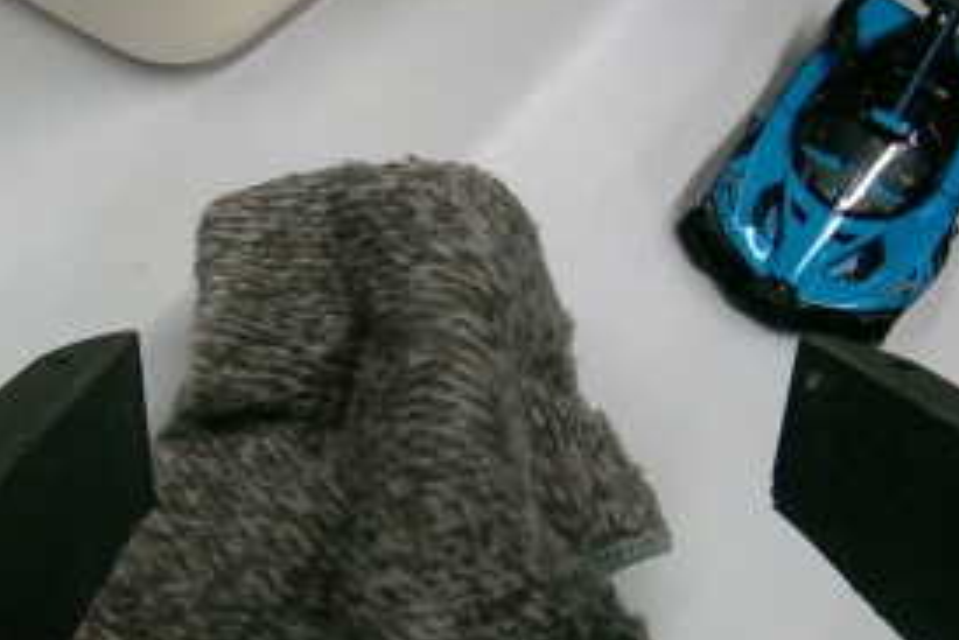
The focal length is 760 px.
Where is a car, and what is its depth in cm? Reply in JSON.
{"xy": [820, 225], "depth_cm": 22.0}
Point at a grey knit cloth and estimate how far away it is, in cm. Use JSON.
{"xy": [355, 589], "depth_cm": 11.1}
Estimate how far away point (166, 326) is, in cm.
20.9
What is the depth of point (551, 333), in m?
0.15
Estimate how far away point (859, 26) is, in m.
0.26
